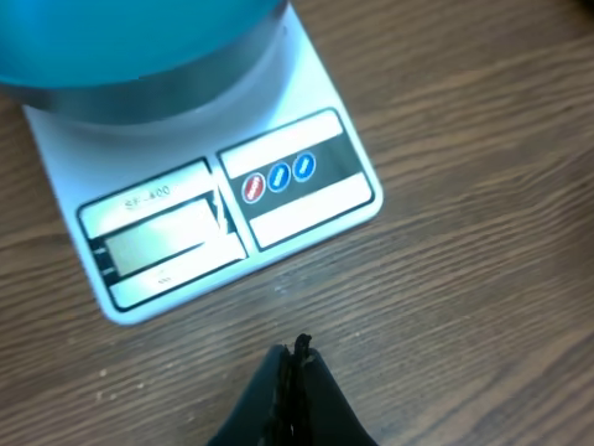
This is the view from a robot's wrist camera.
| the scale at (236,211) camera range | 20.2 cm |
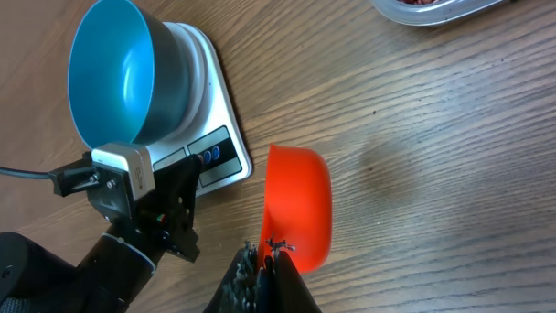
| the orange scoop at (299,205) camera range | 12.4 cm |
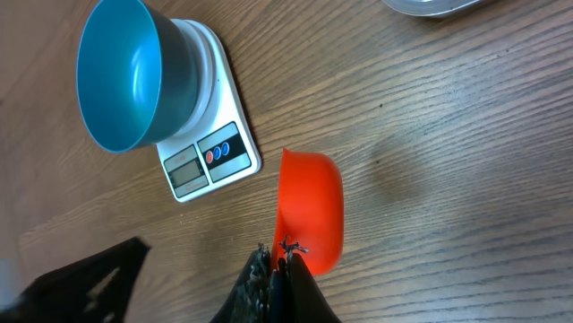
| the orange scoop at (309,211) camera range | 12.1 cm |
